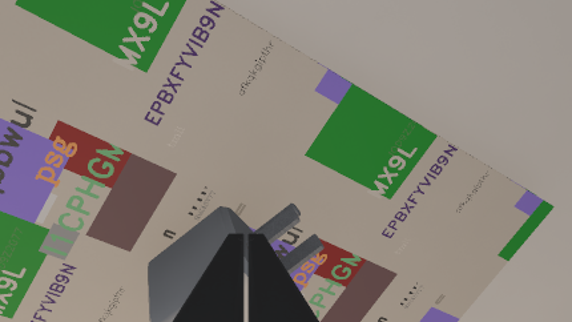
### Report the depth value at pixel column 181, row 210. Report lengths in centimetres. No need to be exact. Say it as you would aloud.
sixteen centimetres

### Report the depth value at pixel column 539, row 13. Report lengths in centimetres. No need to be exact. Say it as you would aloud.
eighteen centimetres

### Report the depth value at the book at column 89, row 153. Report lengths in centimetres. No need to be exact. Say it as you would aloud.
fourteen centimetres

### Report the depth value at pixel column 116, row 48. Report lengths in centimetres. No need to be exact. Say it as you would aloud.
thirteen centimetres

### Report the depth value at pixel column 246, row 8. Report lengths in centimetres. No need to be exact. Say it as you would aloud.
fifteen centimetres

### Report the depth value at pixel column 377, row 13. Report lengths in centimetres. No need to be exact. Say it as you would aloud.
sixteen centimetres

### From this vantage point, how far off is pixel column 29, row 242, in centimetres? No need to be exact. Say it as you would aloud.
fifteen centimetres

